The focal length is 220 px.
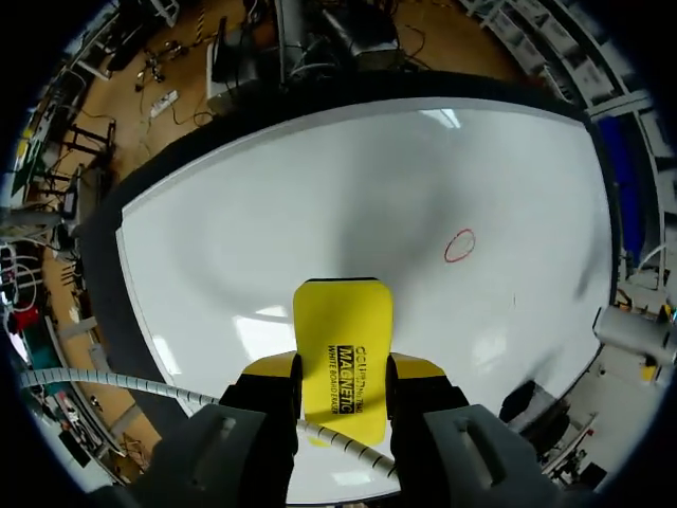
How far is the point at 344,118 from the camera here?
0.179 m

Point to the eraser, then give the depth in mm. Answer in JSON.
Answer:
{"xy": [343, 356], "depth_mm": 96}

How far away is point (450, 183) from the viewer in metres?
0.190

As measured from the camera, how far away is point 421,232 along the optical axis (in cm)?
19.3

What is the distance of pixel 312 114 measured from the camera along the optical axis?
0.178m

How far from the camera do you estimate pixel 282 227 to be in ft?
0.611

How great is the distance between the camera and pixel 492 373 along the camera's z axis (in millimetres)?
215

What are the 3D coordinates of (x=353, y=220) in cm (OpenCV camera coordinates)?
(0.8, -3.3, 18.9)

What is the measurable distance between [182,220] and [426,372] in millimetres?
237

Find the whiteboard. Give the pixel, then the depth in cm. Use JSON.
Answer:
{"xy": [263, 211], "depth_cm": 18.4}

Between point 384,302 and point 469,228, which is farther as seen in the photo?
point 469,228

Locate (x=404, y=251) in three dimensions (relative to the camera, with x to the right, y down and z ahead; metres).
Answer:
(0.054, -0.007, 0.194)

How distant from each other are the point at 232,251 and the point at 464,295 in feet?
0.753

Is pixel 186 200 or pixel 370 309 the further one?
pixel 186 200

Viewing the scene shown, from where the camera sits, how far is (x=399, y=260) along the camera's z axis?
0.637ft

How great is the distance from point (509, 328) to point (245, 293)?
299mm

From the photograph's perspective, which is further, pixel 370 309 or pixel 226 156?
pixel 226 156

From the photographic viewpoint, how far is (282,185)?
0.183m

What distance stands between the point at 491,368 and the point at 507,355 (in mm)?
29
